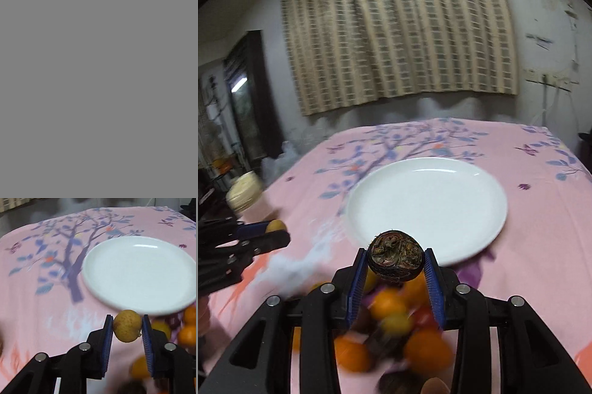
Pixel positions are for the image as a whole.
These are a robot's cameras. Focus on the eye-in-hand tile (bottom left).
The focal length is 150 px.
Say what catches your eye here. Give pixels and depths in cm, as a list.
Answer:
- pink-clothed desk (34,298): 28.7 cm
- white plate (143,275): 30.2 cm
- yellow pear (127,325): 11.1 cm

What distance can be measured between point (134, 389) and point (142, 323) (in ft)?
0.333

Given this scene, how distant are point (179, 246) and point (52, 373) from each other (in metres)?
0.457

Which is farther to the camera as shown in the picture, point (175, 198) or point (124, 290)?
point (175, 198)

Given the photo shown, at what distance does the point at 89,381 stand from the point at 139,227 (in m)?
0.504

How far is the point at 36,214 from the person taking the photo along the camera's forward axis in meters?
0.895

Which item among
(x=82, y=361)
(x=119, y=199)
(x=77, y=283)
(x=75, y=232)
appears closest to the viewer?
(x=82, y=361)

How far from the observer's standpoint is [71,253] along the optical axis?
0.381 meters

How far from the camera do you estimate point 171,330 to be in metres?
0.200

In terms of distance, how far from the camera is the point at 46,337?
22.9 cm

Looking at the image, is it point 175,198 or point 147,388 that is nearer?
point 147,388

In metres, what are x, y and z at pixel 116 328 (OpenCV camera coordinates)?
(0.014, 0.027, 0.116)

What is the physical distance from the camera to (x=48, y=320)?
0.825 ft

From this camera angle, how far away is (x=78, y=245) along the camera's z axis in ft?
1.334

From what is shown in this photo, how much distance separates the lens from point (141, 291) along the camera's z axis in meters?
0.269

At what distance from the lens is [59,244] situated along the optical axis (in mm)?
422

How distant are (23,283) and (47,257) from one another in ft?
0.357

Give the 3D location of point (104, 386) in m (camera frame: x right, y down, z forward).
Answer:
(0.003, 0.125, 0.172)
